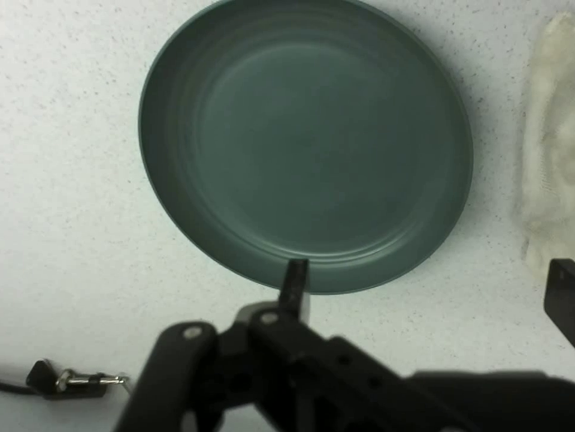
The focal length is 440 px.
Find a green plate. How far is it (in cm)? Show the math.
Position in the image: (305, 140)
Edges: (141, 146), (471, 146)
Apparent span = 471 - 141 = 330 px
Actual span ~ 26.3 cm
Depth = focal length * actual span / apparent span = 440 * 26.3 / 330 = 35.1 cm
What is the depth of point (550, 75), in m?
0.29
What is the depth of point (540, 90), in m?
0.30
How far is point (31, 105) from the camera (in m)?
0.37
